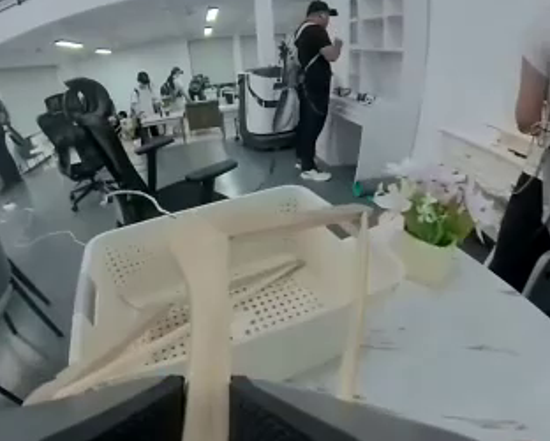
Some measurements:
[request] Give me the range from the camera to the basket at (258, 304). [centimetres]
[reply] 41.8 centimetres.
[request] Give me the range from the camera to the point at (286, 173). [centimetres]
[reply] 290.8 centimetres.
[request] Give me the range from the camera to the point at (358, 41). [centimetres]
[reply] 268.3 centimetres.
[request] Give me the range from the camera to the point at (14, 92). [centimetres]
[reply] 315.5 centimetres.
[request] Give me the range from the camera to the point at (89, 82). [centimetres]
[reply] 74.9 centimetres.
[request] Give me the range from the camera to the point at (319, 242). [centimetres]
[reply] 44.2 centimetres.
